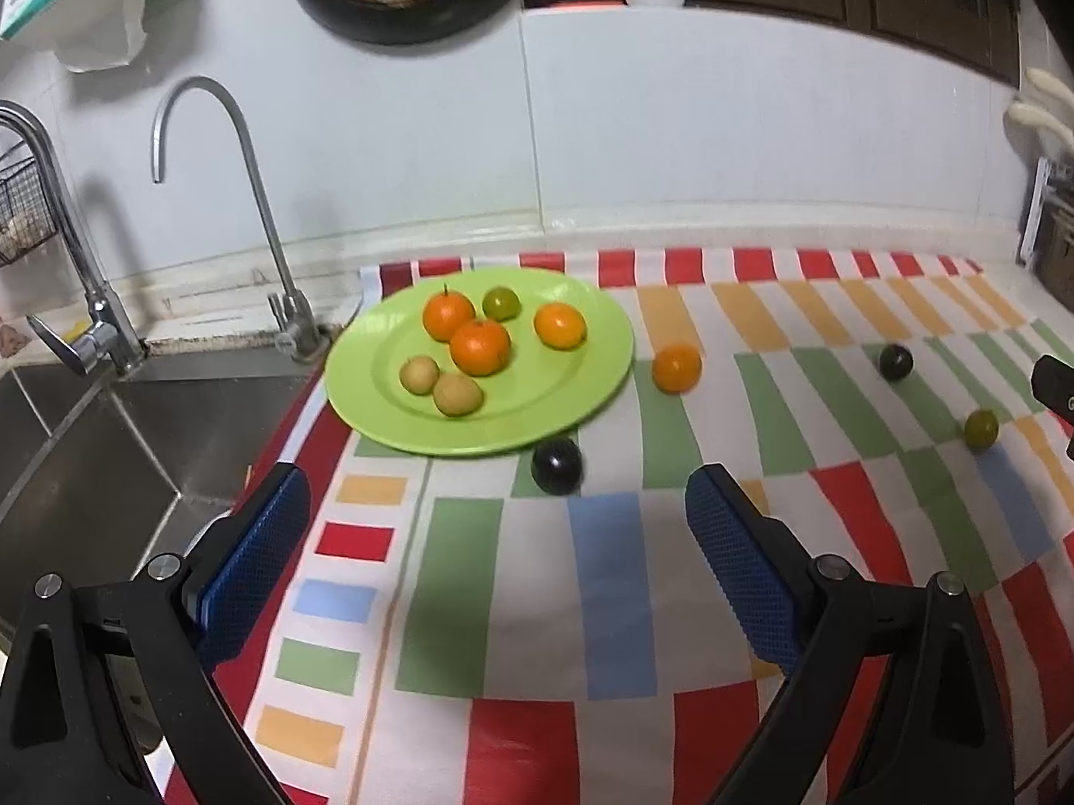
Suppose you list the objects from nearest to farthest relative to the camera. Is the green fruit seen at (x=501, y=302) listed earlier than the dark round fruit seen at (x=557, y=457)?
[1] yes [2] no
Answer: [2] no
With depth measured from the camera, does `depth(the dark round fruit seen at (x=557, y=457)) < depth(the green fruit seen at (x=501, y=302))` hold?
[1] yes [2] no
Answer: [1] yes
